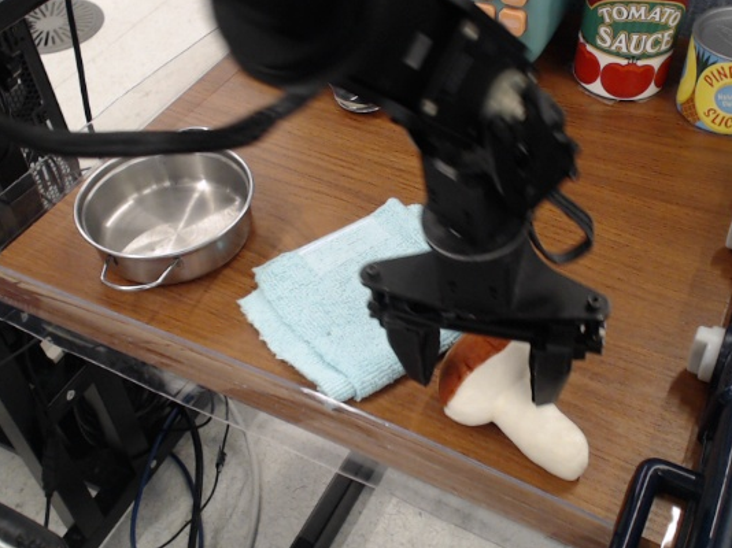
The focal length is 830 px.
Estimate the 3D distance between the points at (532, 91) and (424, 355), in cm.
15.9
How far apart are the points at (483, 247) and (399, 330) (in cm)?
7.5
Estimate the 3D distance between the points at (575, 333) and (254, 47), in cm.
20.2
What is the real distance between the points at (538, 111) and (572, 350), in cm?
11.7
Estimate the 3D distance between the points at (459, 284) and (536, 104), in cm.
9.1
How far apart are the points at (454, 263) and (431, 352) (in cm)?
9.8
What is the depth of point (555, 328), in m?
0.34
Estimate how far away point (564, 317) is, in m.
0.32
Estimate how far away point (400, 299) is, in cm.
34.9
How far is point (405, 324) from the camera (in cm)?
34.6
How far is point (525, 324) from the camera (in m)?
0.34
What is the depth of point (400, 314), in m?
0.35
